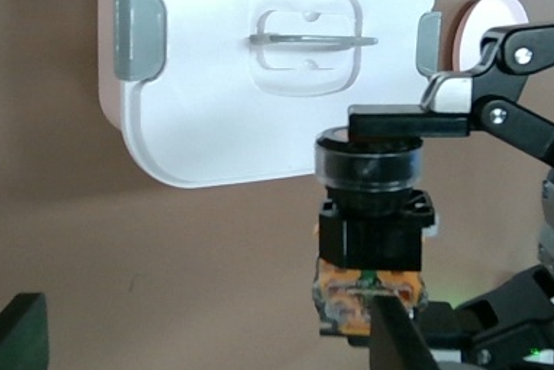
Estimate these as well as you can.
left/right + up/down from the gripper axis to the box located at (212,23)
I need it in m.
left by 0.014 metres / up by 0.108 metres
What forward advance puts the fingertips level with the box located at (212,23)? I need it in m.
0.280 metres
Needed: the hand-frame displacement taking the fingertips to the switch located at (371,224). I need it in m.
right by 0.044 metres / up by 0.035 metres / back by 0.014 metres
